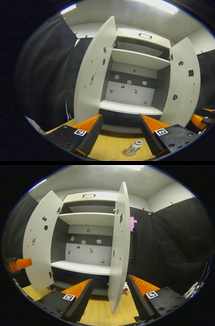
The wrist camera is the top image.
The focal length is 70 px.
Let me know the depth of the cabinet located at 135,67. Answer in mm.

684 mm

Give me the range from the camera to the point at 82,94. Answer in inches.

9.4 in

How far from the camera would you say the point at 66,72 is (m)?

0.955 m

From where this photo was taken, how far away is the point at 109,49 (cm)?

41.0 cm

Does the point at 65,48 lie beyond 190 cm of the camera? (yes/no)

no

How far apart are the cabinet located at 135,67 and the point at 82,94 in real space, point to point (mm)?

617 mm

